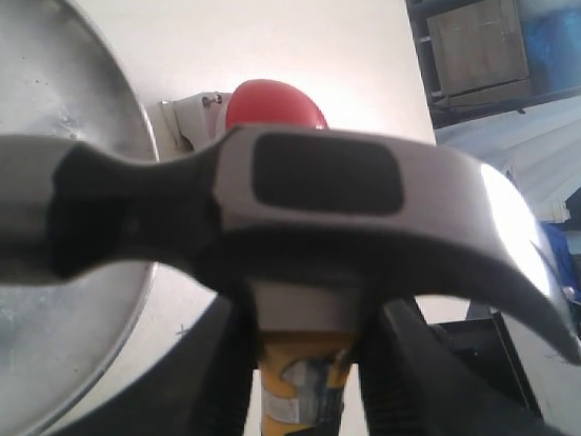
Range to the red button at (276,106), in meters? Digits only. 0.300
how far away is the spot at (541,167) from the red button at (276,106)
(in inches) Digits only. 74.8
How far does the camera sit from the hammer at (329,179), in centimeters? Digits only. 6.3
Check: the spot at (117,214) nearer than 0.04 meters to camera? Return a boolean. false
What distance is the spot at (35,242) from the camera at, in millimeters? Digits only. 67
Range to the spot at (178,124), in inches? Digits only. 12.2
